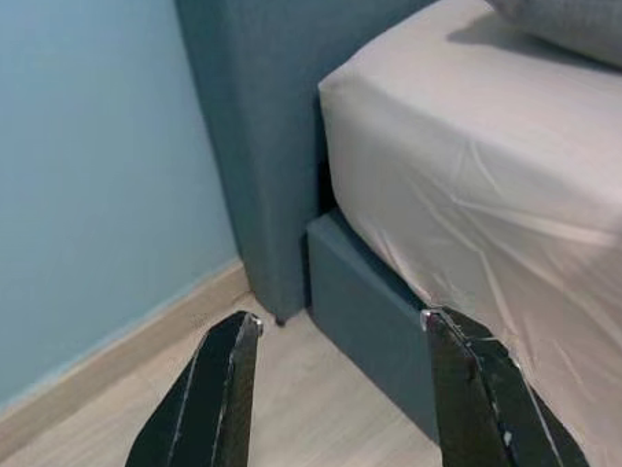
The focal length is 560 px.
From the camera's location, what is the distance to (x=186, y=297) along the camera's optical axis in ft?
2.527

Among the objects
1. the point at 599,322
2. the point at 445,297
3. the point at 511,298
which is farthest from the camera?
the point at 445,297

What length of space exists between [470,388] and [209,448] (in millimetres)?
39

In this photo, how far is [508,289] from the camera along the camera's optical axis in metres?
0.412

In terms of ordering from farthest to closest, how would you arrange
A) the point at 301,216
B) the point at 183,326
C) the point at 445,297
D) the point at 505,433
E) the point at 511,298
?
the point at 183,326
the point at 301,216
the point at 445,297
the point at 511,298
the point at 505,433

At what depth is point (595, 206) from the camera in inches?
13.61

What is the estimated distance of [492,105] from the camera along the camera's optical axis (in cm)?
42.5

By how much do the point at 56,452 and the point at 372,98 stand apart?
0.592 m

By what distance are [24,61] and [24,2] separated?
0.152 feet

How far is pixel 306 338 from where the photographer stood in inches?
30.80

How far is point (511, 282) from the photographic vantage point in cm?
40.6

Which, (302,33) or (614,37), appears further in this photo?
(302,33)

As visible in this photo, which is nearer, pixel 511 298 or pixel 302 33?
pixel 511 298

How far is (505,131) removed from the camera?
401 mm

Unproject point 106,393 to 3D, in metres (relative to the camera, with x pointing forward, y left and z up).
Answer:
(0.750, 0.281, -0.220)

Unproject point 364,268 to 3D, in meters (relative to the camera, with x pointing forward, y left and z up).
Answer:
(0.591, -0.056, -0.038)

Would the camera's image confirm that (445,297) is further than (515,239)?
Yes

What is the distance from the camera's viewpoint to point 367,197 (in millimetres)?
531

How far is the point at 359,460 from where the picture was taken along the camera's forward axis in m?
0.661

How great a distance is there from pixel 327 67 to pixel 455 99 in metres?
0.141

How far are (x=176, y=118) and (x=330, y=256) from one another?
22.3 cm

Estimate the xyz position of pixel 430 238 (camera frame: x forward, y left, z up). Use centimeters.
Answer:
(47.2, -10.0, -0.5)
